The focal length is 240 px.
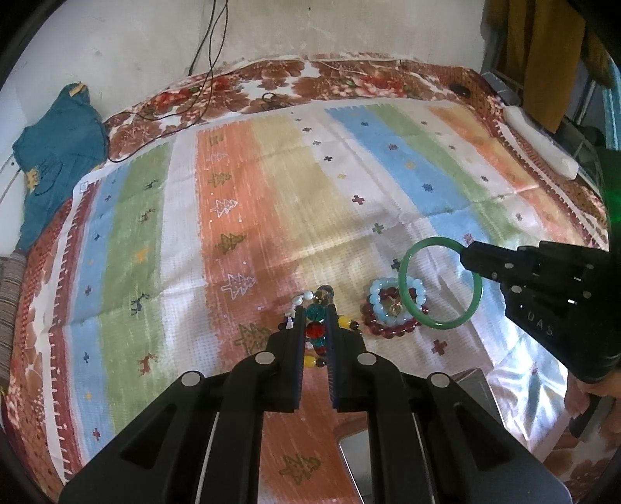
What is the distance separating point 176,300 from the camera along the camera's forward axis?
0.836ft

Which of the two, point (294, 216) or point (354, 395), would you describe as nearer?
point (354, 395)

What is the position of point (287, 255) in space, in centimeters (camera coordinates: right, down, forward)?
(-3.4, 0.0, 29.5)

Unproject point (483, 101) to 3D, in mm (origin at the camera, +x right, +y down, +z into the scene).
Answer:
(686, -627, 631)

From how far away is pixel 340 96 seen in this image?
0.58m

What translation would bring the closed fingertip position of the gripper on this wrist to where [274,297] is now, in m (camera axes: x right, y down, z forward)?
(-0.045, 0.012, 0.136)

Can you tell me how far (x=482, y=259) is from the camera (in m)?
0.14

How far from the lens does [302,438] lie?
0.18 meters

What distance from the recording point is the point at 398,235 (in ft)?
1.01

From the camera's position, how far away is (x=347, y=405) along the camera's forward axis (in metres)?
0.06

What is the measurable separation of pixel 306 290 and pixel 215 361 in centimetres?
13.1

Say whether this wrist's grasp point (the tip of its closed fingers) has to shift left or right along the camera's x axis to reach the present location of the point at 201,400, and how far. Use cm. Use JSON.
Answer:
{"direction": "left", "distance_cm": 3.3}

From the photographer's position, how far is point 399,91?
613 mm

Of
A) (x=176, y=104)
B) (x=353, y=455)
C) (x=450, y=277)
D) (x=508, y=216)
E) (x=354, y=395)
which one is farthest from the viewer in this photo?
(x=176, y=104)

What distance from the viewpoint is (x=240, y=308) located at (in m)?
0.26

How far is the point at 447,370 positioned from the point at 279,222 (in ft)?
0.94

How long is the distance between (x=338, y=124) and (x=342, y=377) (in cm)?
52.8

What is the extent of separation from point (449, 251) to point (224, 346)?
31.4cm

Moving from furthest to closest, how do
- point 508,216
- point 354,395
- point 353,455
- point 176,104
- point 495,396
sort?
point 176,104 > point 508,216 > point 495,396 > point 353,455 > point 354,395

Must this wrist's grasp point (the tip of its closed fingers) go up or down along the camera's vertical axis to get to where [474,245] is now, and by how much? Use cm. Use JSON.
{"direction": "up", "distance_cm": 4.3}

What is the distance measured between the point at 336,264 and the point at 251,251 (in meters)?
0.11

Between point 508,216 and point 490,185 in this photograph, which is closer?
point 508,216

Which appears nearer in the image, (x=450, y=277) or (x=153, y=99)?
(x=450, y=277)

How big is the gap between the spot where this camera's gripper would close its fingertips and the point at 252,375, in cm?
6.6

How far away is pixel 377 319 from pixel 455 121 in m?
0.67

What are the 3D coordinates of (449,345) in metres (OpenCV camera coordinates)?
(0.157, 0.104, 0.232)

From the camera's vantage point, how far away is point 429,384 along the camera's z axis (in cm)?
6.0
